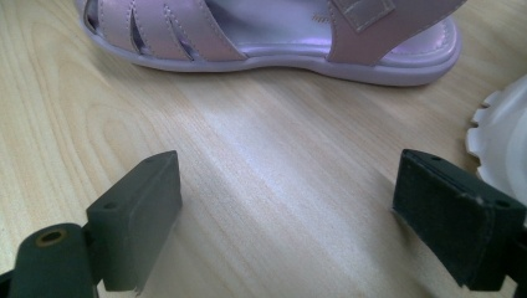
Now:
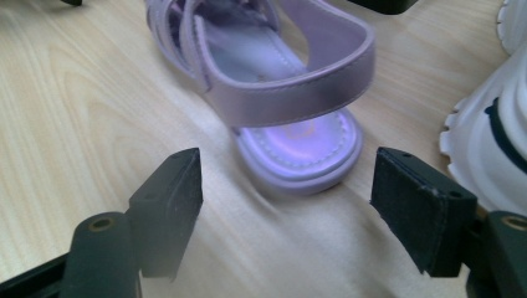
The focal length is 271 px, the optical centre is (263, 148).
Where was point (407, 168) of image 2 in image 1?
[440, 169]
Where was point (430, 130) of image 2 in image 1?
[454, 126]
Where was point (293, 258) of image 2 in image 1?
[292, 263]
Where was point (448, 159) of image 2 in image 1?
[477, 161]
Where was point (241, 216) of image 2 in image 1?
[233, 209]
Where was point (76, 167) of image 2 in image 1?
[39, 135]
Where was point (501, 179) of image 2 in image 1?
out of view
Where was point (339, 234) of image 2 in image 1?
[346, 237]
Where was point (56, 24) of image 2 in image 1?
out of view
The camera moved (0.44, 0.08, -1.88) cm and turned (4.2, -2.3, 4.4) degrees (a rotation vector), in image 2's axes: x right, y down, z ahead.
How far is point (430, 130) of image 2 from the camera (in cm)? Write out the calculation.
In image 1: (454, 126)
Lens distortion: small
With the camera's turn undone = (454, 126) rotated by (-4.2, 2.3, -4.4) degrees = (468, 130)
Shift in x = 468 − 430 = 38 px
Pixels from centre = 468 − 263 = 205 px
Depth = (focal length × move right − pixels from centre × move ahead) ÷ shift = (271 × 0.44 − 205 × (-1.88)) ÷ 38 = (119.24 − (-385.4)) ÷ 38 = 504.64 ÷ 38 = 13.3 cm
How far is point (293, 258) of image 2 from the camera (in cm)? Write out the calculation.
In image 1: (292, 263)
Lens distortion: small
With the camera's turn undone = (292, 263) rotated by (-4.2, 2.3, -4.4) degrees = (314, 285)
Shift in y = 285 − 258 = 27 px
Pixels from centre = 285 − 148 = 137 px
Depth = (focal length × move down − pixels from centre × move ahead) ÷ shift = (271 × 0.08 − 137 × (-1.88)) ÷ 27 = (21.68 − (-257.56)) ÷ 27 = 279.24 ÷ 27 = 10.3 cm
